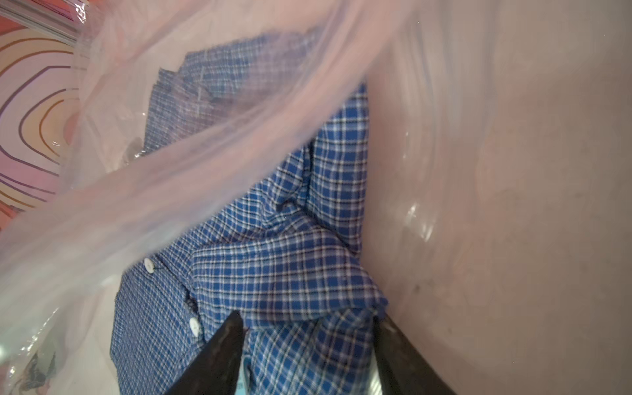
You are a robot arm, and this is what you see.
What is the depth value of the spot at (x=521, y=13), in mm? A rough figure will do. 77 mm
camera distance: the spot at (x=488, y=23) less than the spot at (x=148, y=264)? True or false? true
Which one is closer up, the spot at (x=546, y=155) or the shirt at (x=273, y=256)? the spot at (x=546, y=155)
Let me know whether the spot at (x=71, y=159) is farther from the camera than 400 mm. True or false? true
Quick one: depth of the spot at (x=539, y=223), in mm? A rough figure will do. 73 mm
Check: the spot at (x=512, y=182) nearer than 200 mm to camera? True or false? true
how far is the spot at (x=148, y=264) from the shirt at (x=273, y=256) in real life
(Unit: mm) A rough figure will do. 153 mm
